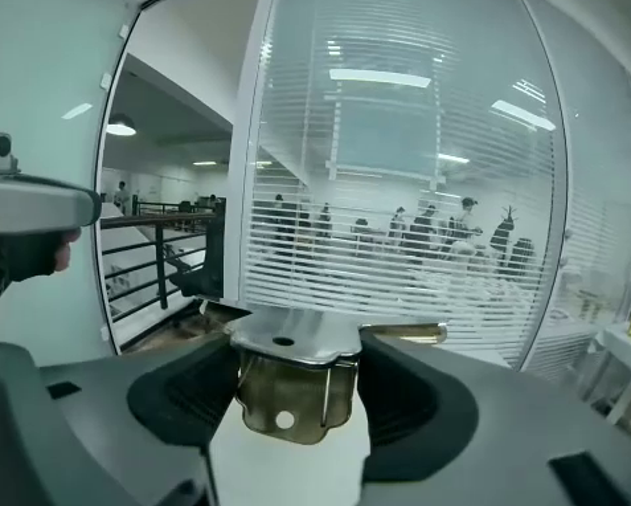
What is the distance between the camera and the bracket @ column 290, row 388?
The camera is 7.6 centimeters from the bracket @ column 290, row 388.
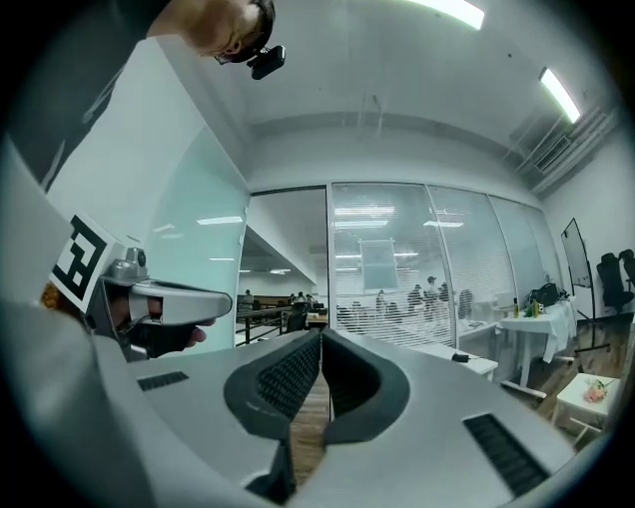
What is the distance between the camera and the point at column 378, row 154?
The camera is 157.9 centimeters from the point at column 378, row 154.
